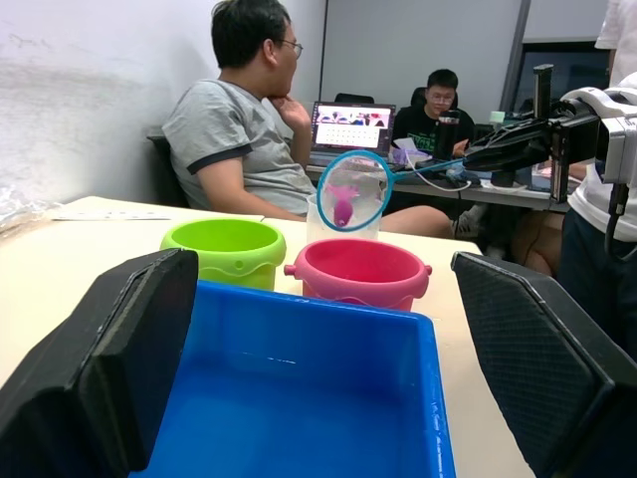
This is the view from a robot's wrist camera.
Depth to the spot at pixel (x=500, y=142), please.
around 34.7 cm

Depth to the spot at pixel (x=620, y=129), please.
around 29.7 cm

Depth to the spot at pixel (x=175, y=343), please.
around 8.0 cm

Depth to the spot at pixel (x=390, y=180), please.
around 42.8 cm

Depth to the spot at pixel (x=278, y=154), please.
around 111.5 cm

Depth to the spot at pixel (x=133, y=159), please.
around 100.7 cm

